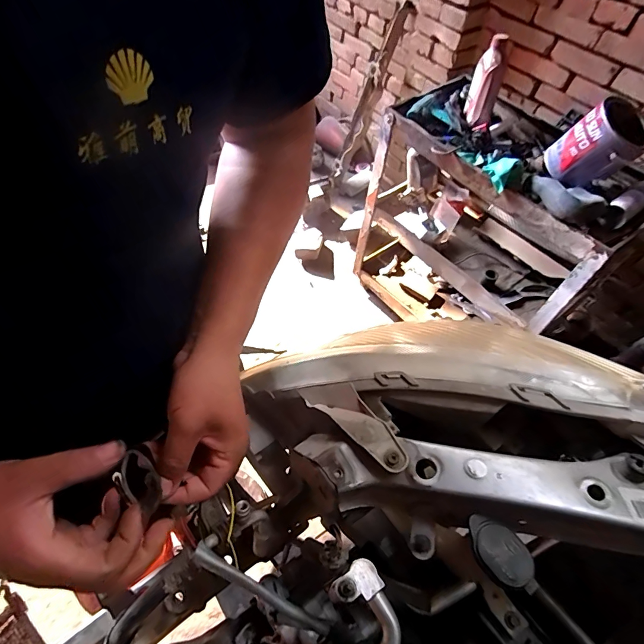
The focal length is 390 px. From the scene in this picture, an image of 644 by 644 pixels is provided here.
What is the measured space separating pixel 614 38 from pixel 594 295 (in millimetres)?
893

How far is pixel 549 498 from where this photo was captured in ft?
1.06

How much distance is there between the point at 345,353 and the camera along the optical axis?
448mm

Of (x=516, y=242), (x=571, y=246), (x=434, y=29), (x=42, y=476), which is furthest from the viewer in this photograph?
(x=434, y=29)

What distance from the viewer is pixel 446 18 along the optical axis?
1.55m

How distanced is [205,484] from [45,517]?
0.12m

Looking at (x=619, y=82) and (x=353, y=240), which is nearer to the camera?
(x=619, y=82)

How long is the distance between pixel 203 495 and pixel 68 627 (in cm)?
111.7

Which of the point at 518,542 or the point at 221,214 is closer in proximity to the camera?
the point at 518,542

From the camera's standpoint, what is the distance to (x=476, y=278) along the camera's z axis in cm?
132.5

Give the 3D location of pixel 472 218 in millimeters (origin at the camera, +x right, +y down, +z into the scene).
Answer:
(544, -371, 1510)

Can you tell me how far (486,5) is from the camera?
5.021ft

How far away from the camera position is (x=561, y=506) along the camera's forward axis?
1.044 feet

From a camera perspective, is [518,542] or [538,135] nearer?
[518,542]

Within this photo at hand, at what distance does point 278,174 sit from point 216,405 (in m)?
0.23

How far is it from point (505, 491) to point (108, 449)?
32.0 cm

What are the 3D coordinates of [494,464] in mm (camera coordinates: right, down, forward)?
(150, 127, 345)

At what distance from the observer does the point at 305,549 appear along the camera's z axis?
1.385ft

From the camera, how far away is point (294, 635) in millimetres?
421

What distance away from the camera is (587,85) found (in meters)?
1.38

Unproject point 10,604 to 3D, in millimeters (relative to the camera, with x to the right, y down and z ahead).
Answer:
(-894, 809, 996)

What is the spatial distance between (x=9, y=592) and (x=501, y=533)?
135.8 cm

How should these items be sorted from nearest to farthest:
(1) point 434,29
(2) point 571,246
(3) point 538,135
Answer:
(2) point 571,246, (3) point 538,135, (1) point 434,29
